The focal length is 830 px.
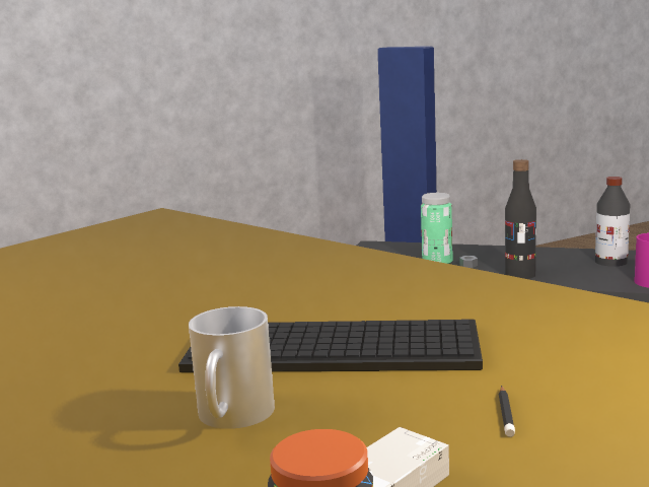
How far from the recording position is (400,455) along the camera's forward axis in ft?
2.379

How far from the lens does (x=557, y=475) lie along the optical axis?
0.736 metres

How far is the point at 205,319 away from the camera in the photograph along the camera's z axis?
893 millimetres

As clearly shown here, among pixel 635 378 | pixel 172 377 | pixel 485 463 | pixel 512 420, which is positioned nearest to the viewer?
pixel 485 463

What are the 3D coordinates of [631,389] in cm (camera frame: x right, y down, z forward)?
(32.9, 15.6, 88.7)

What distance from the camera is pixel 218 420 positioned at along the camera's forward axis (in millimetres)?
855

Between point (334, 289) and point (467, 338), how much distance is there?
305 mm

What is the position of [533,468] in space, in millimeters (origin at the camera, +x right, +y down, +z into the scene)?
(189, 203, 749)

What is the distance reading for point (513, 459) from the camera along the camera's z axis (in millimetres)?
766

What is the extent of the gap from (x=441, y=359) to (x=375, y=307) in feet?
0.754

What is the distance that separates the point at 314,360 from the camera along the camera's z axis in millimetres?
974

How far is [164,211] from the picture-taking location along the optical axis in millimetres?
1838

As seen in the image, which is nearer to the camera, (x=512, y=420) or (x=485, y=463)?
(x=485, y=463)

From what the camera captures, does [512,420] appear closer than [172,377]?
Yes

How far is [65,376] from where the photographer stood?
1.006 meters

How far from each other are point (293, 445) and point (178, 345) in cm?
57.1

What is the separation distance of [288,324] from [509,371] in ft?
0.971

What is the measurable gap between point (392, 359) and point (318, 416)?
0.444 ft

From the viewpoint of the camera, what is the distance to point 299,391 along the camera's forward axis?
0.930 m

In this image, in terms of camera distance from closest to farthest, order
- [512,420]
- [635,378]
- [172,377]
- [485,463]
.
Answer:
1. [485,463]
2. [512,420]
3. [635,378]
4. [172,377]

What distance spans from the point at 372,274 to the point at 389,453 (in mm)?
607

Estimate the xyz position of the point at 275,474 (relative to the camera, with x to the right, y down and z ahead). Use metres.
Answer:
(-0.030, 0.143, 0.515)
